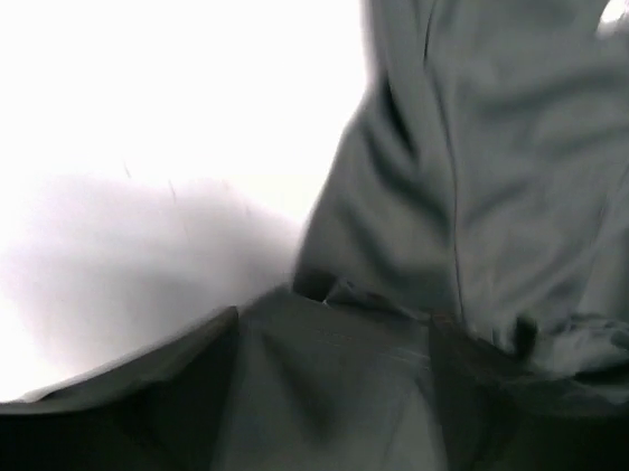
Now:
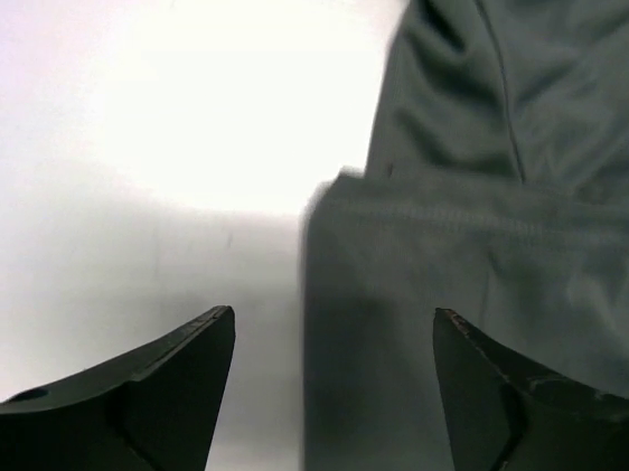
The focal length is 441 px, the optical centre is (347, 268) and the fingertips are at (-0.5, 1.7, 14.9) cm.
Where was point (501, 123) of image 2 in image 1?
[447, 237]
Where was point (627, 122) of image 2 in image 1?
[574, 250]
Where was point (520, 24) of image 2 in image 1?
[483, 133]
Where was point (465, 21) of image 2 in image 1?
[422, 127]
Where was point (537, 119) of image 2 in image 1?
[485, 235]
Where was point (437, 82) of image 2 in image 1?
[385, 180]
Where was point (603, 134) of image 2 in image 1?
[549, 259]
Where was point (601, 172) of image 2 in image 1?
[540, 300]
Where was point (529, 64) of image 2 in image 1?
[485, 180]
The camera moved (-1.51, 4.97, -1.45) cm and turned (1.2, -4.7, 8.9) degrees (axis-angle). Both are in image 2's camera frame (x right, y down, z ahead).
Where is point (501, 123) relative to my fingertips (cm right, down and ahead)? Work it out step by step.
Match in image 1: (447, 237)
Lens distortion: small
Corrected for the turn = (447, 237) rotated by (-1.2, 4.7, -8.9) degrees = (480, 227)
Parallax in y = 227 - 123 = 104 px
Pixels from centre = 227 - 268 = -41 px
Depth = (focal length * move down - pixels from centre * move ahead) / parallax = (441 * 4.97 - (-41) * (-1.45)) / 104 = (2191.77 - 59.45) / 104 = 2132.32 / 104 = 20.5 cm
Right of the camera = (x - centre x) * depth / focal length = (501 - 347) * 20.5 / 441 = 7.2 cm
Down from the camera = (y - centre y) * depth / focal length = (123 - 268) * 20.5 / 441 = -6.7 cm
From the fingertips = (right, down, depth) - fingertips = (7.2, -6.7, 20.5) - (-0.5, 1.7, 14.9) = (7.7, -8.4, 5.6) cm
Between the fingers? no
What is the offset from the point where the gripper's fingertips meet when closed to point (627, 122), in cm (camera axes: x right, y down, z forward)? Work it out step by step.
Match in image 1: (574, 250)
Lens distortion: small
Corrected for the turn = (574, 250) rotated by (-1.2, 4.7, -8.9) degrees = (616, 219)
Parallax in y = 219 - 122 = 97 px
Pixels from centre = 219 - 268 = -49 px
Depth = (focal length * move down - pixels from centre * move ahead) / parallax = (441 * 4.97 - (-49) * (-1.45)) / 97 = (2191.77 - 71.05) / 97 = 2120.72 / 97 = 21.9 cm
Right of the camera: about 14.1 cm
Down from the camera: about -7.3 cm
From the fingertips = (right, down, depth) - fingertips = (14.1, -7.3, 21.9) - (-0.5, 1.7, 14.9) = (14.6, -9.0, 7.0) cm
Between the fingers? no
